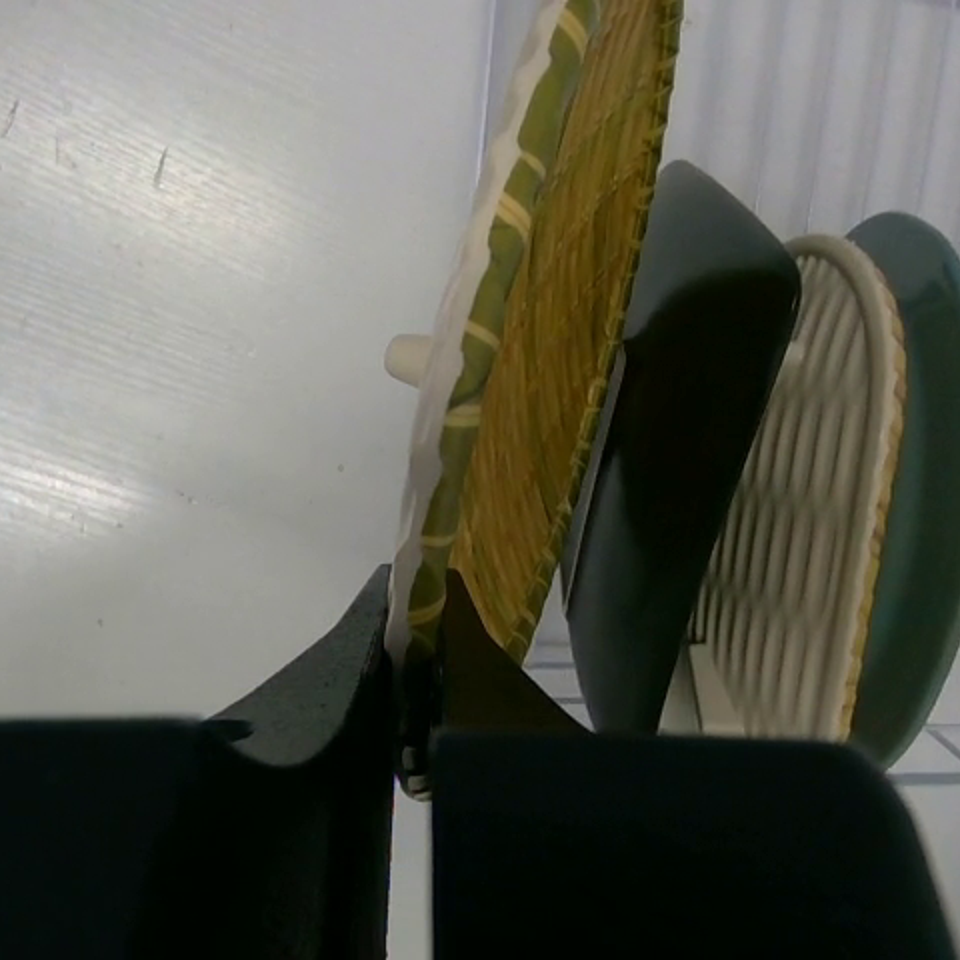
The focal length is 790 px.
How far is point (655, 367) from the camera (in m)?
0.225
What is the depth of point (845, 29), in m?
0.392
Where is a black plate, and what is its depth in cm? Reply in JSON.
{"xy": [677, 461], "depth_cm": 21.8}
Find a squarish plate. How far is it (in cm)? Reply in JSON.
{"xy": [797, 521], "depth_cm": 22.8}
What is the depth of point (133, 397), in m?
0.369
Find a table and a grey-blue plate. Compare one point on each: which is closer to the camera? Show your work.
Table: pixel (77, 341), depth ≈ 36.0 cm
Grey-blue plate: pixel (947, 441), depth ≈ 21.4 cm
Depths: 21.4 < 36.0
Closer to the camera: grey-blue plate
